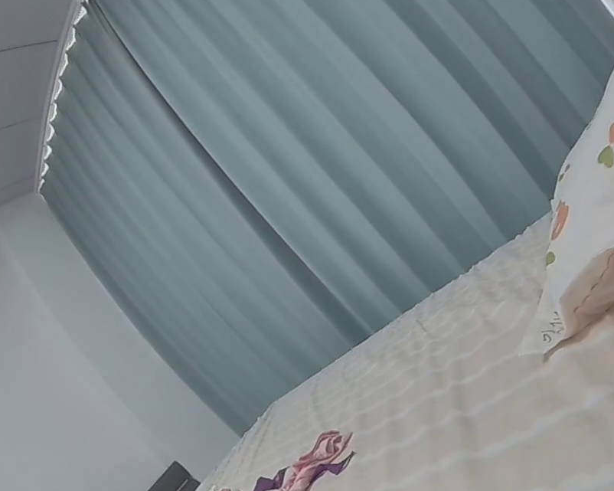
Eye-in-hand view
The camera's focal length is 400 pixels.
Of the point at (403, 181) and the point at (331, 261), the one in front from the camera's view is the point at (403, 181).
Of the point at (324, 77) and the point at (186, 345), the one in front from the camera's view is the point at (324, 77).
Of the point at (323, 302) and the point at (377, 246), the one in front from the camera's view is the point at (377, 246).
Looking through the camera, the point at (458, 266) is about 1.46 meters away.
